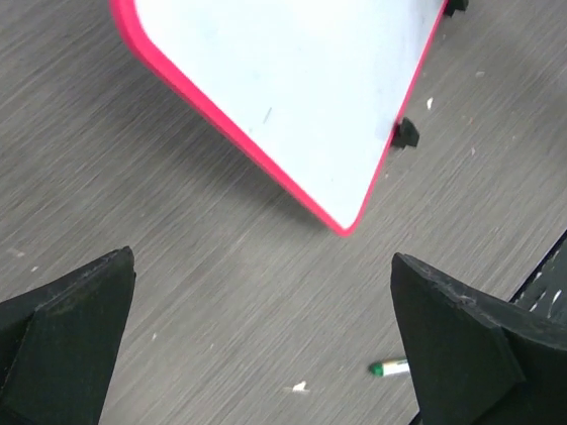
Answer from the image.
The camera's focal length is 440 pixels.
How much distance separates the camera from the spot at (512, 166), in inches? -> about 17.0 inches
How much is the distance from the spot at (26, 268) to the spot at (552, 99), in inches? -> about 19.9 inches
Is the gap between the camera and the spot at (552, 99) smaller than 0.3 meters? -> no
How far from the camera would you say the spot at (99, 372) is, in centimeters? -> about 11.8 centimeters
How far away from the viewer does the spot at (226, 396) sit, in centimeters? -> about 34.9 centimeters
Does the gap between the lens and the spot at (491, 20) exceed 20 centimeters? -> yes
